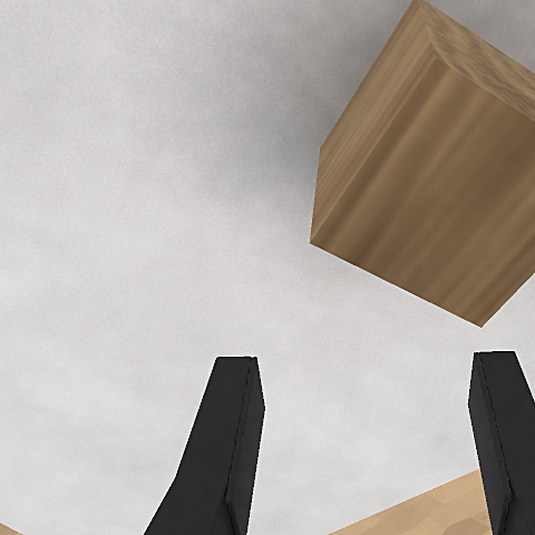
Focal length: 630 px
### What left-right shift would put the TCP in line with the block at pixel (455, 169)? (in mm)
18 mm to the right

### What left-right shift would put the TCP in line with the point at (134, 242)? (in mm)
72 mm to the left

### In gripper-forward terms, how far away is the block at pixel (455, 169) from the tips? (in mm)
22 mm

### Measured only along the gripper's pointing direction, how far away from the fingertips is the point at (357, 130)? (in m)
0.043 m

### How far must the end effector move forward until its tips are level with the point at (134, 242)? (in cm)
7.1 cm

